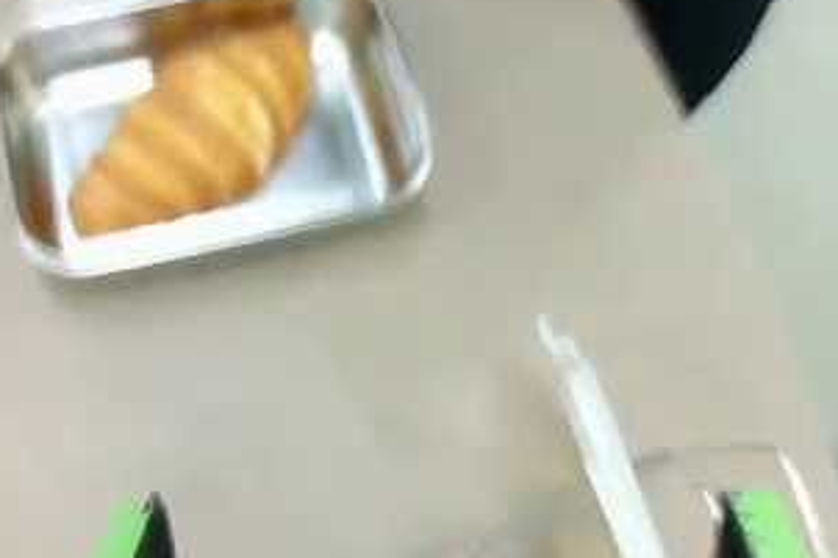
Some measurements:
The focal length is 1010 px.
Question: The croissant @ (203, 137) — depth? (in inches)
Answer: about 17.3 inches

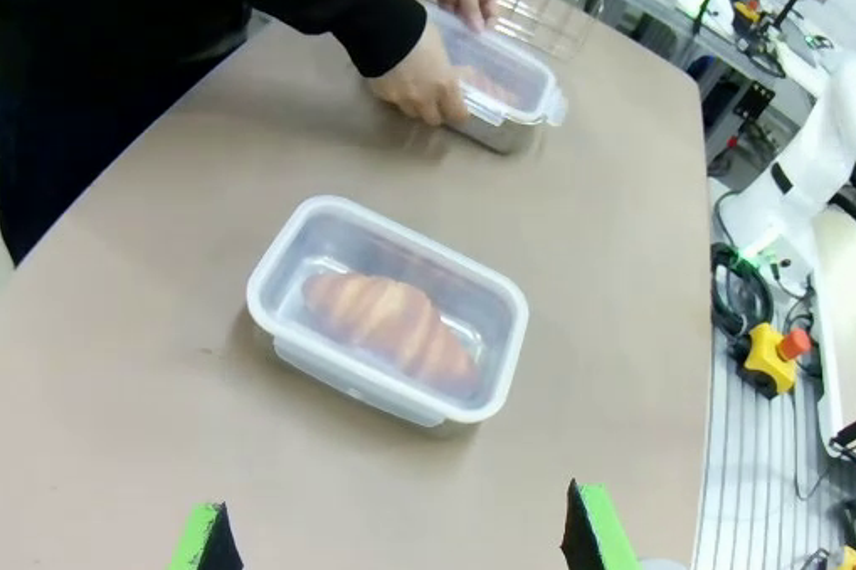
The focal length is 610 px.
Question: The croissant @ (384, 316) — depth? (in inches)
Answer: about 17.4 inches

